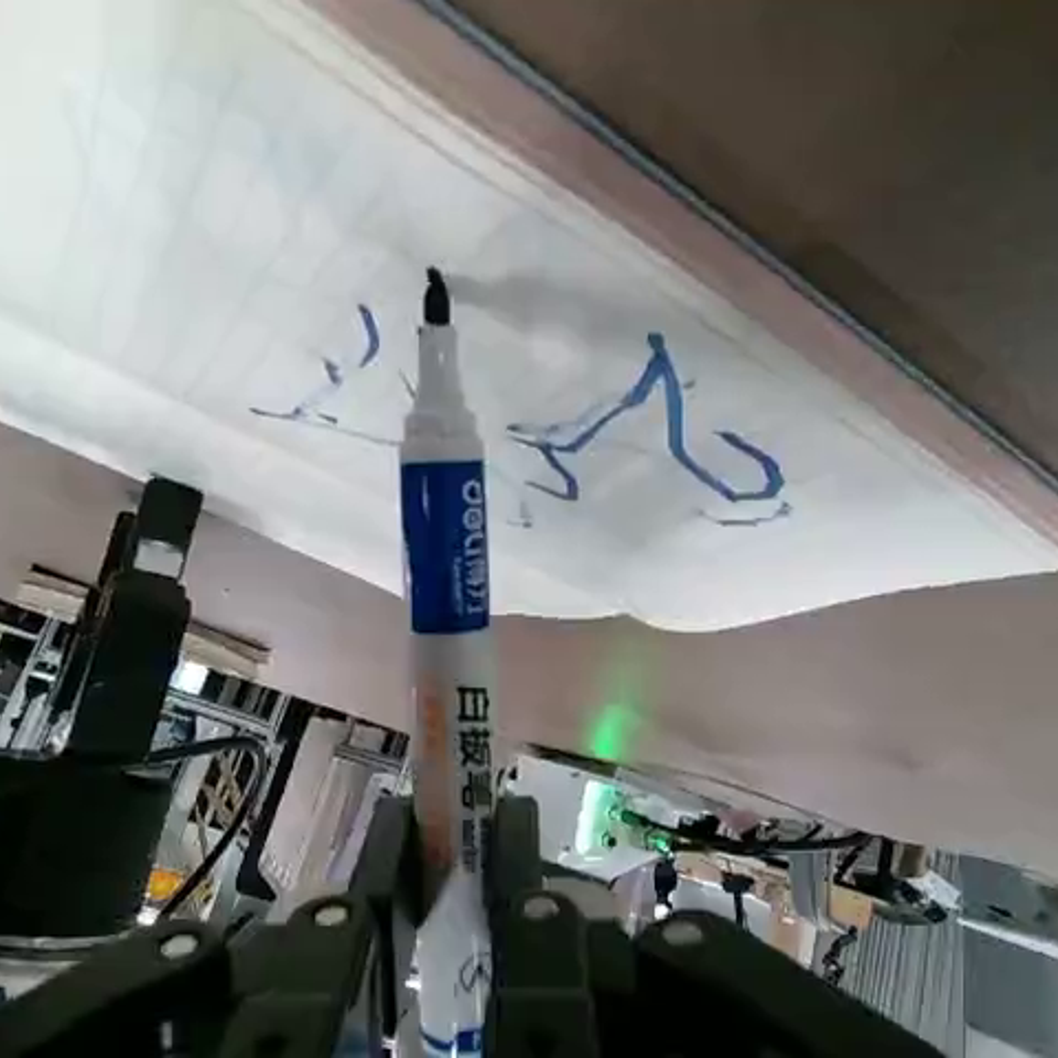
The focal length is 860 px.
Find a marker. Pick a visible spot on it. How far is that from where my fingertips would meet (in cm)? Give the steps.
Where the fingertips would meet: pixel (463, 831), depth ~ 15.6 cm
Marker: pixel (441, 452), depth ~ 13.3 cm
Forward = object depth - fingertip depth = 13.3 - 15.6 = -2.3 cm
Right of the fingertips ~ -0.2 cm
Down from the fingertips ~ -6.7 cm
Straight-line distance = sqrt(forward**2 + right**2 + down**2) = sqrt((-2.3)**2 + (-0.2)**2 + (-6.7)**2) = 7.1 cm
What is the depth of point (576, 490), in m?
0.197
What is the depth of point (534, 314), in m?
0.140
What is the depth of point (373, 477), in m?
0.232
